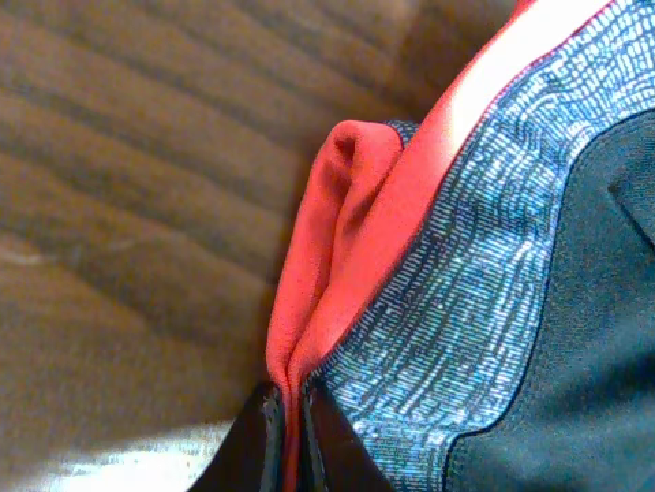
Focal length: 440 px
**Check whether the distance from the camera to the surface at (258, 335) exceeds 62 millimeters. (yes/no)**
yes

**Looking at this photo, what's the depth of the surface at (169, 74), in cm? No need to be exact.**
8 centimeters

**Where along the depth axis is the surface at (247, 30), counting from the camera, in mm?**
85 millimeters

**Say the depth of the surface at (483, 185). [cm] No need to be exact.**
10 centimeters

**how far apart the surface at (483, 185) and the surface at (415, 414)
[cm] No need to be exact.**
6 centimeters

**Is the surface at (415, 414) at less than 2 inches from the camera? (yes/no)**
no

